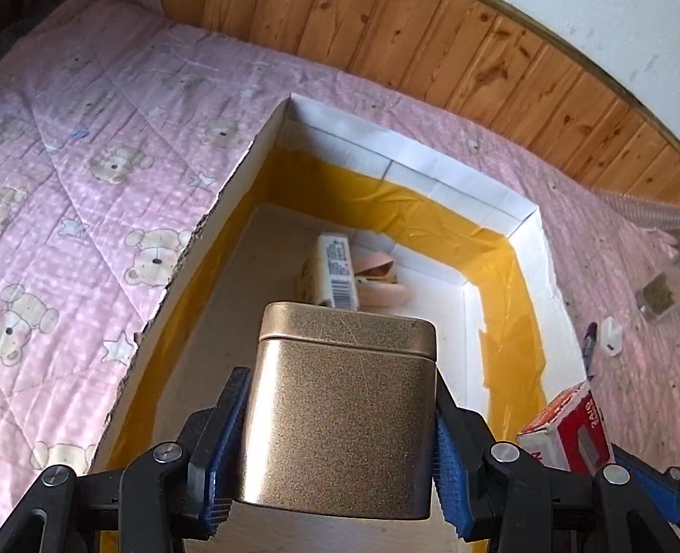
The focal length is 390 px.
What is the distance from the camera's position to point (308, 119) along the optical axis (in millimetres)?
270

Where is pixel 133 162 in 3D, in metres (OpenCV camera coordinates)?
(-0.198, -0.109, 0.329)

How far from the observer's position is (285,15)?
20.85 inches

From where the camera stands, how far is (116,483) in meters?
0.067

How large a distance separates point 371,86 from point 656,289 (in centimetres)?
57.9

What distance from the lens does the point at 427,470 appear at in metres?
0.086

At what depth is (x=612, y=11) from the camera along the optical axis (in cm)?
42.1

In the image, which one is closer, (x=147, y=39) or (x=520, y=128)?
(x=147, y=39)

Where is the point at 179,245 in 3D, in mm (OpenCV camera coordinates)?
(-129, -25, 298)

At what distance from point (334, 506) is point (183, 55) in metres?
0.589

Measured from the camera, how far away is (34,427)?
0.179m

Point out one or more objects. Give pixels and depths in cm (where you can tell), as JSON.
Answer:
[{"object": "pink bear-print quilt", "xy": [38, 209], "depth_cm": 26.2}, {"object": "gold metal tin", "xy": [341, 407], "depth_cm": 8.8}, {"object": "small white carton", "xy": [338, 276], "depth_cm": 26.3}, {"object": "open cardboard box", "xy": [523, 228], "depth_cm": 30.4}, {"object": "glass jar", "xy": [677, 282]}]

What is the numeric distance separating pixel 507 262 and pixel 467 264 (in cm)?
4.4

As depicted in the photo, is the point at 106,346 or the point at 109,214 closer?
the point at 106,346

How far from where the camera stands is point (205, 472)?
70mm

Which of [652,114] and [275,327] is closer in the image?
[275,327]

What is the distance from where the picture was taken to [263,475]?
0.265ft

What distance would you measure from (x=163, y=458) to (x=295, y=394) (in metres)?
0.034
